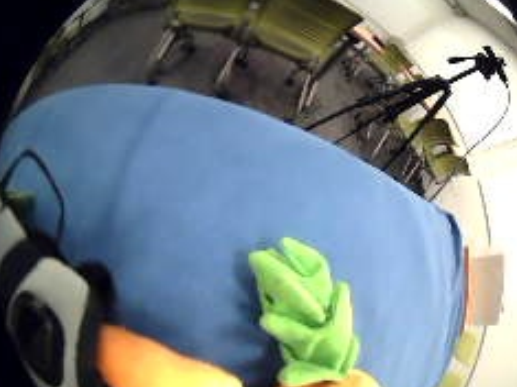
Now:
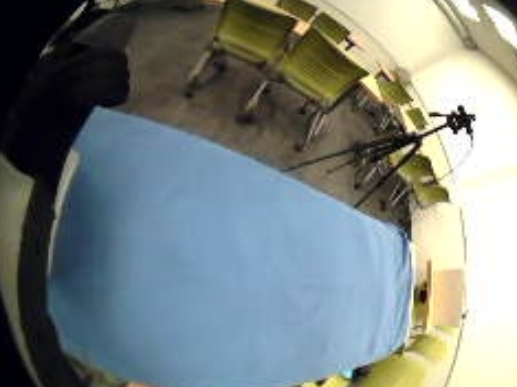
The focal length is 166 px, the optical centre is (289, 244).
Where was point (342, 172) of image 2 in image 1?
[346, 145]
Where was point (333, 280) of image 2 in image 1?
[375, 352]
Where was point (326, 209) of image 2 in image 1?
[346, 164]
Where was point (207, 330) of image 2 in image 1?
out of view
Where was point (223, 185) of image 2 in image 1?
out of view
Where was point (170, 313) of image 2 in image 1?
out of view
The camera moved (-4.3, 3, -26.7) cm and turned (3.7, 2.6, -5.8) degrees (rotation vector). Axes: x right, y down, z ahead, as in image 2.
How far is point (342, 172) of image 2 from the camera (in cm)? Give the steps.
Same point in image 1: (346, 145)
Lens distortion: too large to triangulate
Estimated depth ≈ 169.4 cm
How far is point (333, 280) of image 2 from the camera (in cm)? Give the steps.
Same point in image 1: (375, 352)
Lens distortion: too large to triangulate
Estimated depth ≈ 39.0 cm
